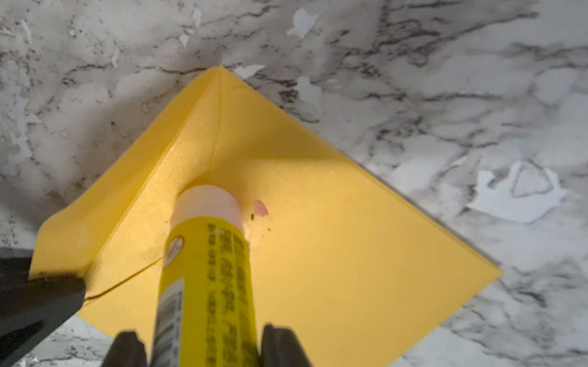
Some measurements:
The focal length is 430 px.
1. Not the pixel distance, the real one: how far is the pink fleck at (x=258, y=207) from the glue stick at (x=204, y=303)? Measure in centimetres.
5.6 cm
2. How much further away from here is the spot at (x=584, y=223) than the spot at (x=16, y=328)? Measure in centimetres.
4.4 cm
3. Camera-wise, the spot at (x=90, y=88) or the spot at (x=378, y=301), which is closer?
The spot at (x=90, y=88)
